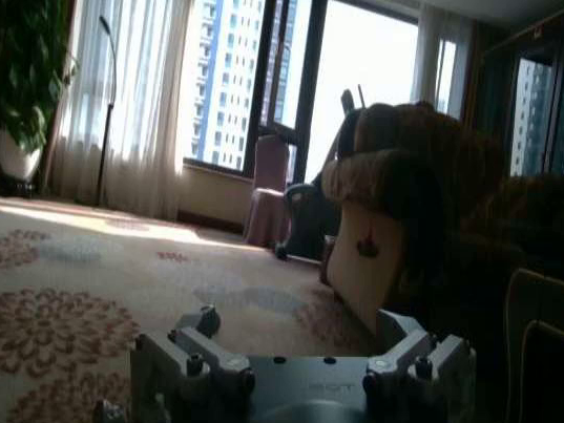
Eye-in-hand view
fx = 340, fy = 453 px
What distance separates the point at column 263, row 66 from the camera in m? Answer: The depth is 4.0 m.
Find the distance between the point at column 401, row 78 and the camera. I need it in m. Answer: I'd estimate 4.2 m.
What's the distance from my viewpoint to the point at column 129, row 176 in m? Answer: Looks like 3.5 m.
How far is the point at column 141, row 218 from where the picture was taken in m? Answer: The depth is 3.2 m.
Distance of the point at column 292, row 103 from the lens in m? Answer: The point at column 292, row 103 sits about 4.0 m away.
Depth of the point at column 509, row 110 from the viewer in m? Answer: The point at column 509, row 110 sits about 3.5 m away.
